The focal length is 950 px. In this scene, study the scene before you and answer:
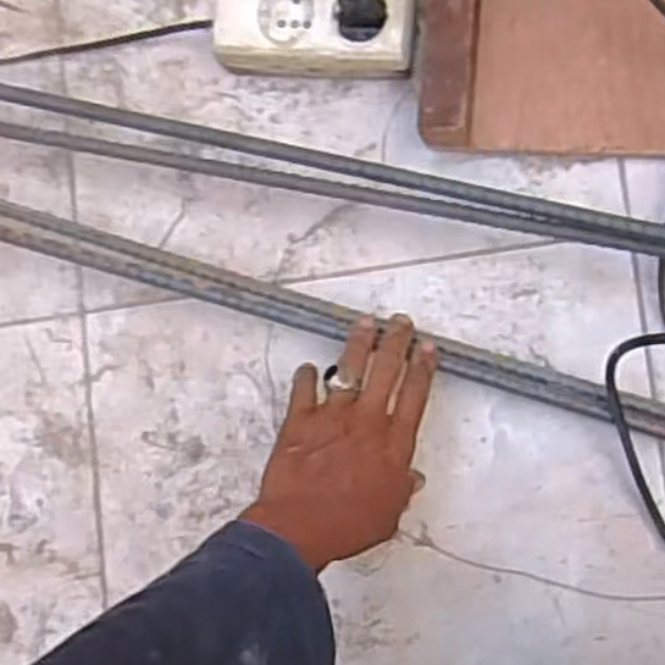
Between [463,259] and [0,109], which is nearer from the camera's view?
[463,259]

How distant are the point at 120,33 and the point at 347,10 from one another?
0.192 meters

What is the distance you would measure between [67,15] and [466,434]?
443 millimetres

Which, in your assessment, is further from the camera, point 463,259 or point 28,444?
point 28,444

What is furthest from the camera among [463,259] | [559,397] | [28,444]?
[28,444]

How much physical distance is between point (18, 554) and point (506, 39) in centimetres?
50.7

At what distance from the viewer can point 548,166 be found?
659mm

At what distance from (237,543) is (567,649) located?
0.261 m

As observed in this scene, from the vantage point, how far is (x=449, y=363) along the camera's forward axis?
0.617m

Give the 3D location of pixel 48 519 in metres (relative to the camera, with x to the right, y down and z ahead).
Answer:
(-0.202, 0.137, 0.720)

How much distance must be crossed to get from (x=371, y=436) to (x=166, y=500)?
0.208m

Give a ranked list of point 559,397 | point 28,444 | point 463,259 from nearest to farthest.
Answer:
point 559,397 → point 463,259 → point 28,444

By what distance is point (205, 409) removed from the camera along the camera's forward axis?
69.9 centimetres

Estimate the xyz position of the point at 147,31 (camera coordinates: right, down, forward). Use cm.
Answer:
(-13.4, -22.4, 75.8)

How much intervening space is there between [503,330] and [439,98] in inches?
6.26

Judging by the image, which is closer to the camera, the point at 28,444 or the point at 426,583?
the point at 426,583

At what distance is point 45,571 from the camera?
2.341 feet

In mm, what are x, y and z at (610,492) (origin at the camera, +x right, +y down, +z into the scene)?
(186, 107, 613)

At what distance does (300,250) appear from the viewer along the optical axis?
69.6 centimetres

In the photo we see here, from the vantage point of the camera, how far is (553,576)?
2.018 feet

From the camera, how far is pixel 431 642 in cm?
63.2

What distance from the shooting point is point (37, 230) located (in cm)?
70.2

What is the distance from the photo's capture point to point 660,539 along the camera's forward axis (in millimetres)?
598
